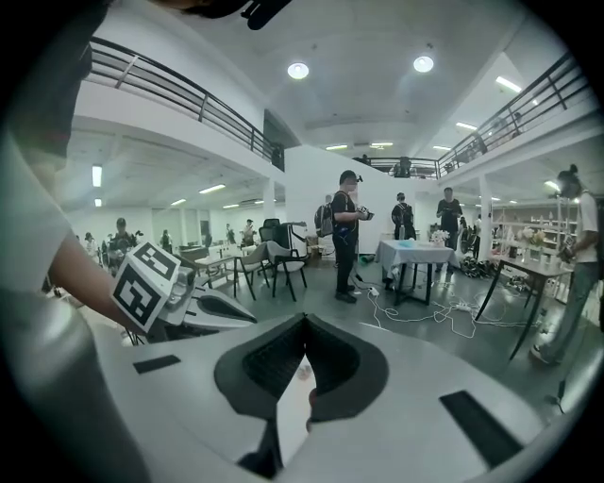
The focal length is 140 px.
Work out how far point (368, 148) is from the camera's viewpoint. 722.8 cm
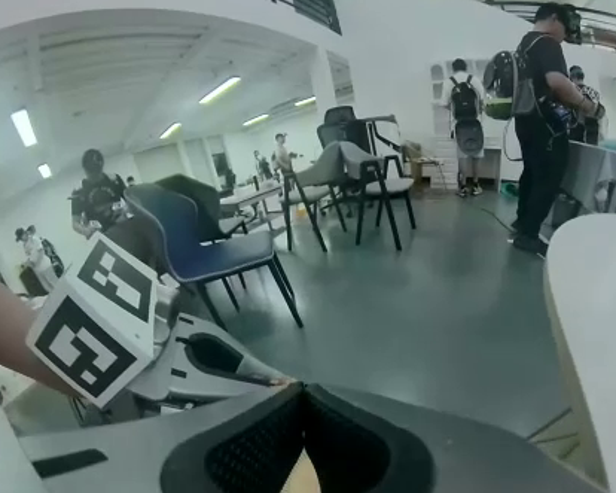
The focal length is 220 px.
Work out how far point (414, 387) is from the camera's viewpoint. 66.3 cm
